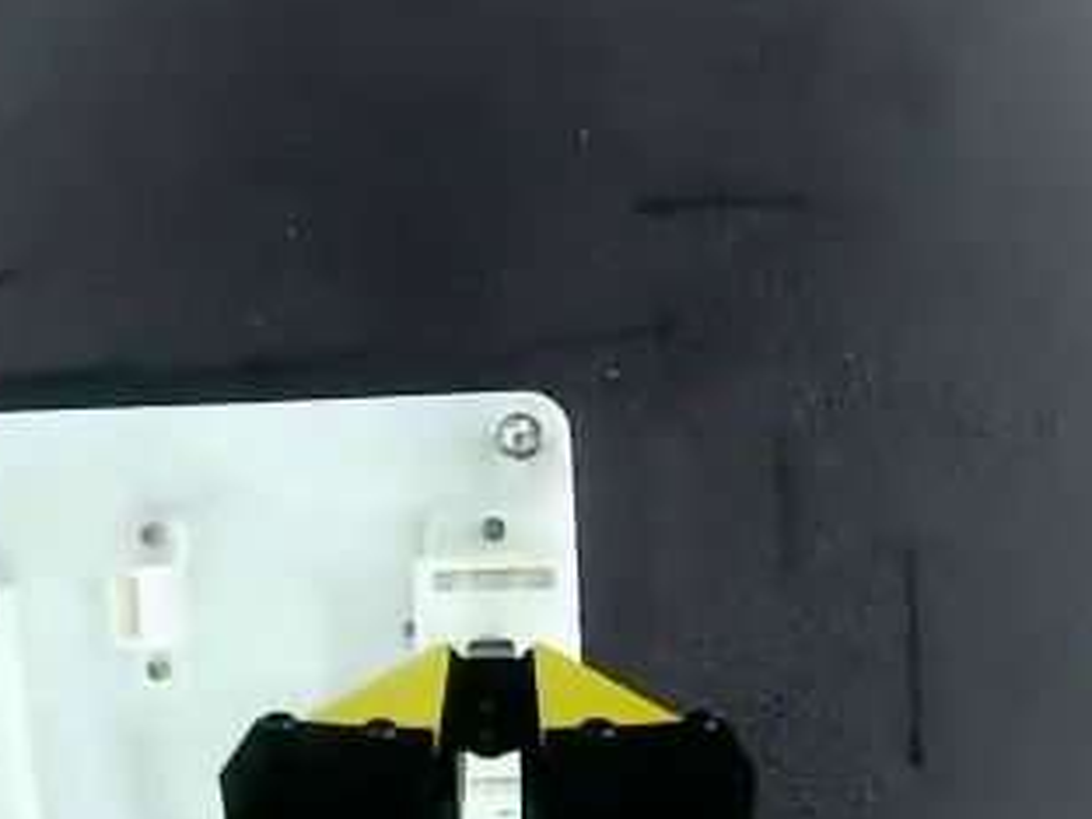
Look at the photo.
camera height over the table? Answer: The camera is at 0.165 metres.
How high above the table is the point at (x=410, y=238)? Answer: It's 0.000 metres up.
